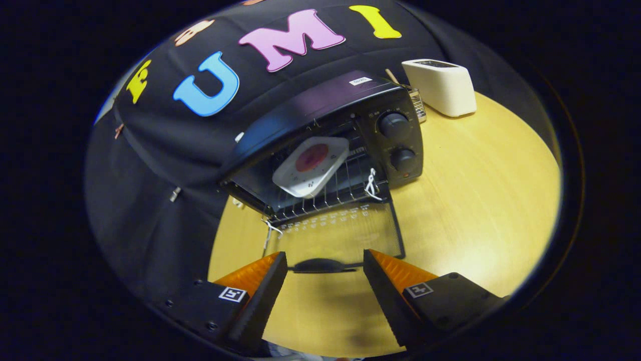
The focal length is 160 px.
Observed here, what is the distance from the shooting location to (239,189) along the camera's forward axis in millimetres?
278

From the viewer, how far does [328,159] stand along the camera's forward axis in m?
0.293

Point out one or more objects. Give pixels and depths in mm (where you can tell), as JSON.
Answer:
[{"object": "black toaster oven", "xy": [350, 110], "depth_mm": 157}, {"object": "small glass container", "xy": [418, 105]}, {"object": "white pop-up toaster", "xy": [442, 85]}, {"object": "wire rack", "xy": [326, 193]}, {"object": "white square plate", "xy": [310, 166], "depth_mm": 306}]

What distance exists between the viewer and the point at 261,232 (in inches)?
15.29

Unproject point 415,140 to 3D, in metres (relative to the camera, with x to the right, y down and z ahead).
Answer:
(0.122, -0.072, 0.189)

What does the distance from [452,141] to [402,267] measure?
13.35 inches

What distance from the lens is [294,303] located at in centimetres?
22.2

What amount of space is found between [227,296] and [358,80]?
30.8 centimetres

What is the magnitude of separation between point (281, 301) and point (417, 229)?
0.287 meters

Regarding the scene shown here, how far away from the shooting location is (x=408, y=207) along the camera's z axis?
248 millimetres

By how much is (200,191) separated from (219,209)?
173 mm

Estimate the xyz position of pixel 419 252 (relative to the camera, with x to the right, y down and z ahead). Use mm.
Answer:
(137, 108, 192)

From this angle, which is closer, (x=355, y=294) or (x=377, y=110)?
(x=377, y=110)

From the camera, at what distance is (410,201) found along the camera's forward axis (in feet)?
0.827

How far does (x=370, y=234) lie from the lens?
25.1 centimetres

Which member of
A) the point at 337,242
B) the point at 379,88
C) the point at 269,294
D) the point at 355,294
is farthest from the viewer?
the point at 337,242

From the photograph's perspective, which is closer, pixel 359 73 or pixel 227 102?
pixel 359 73

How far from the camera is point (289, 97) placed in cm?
58.6
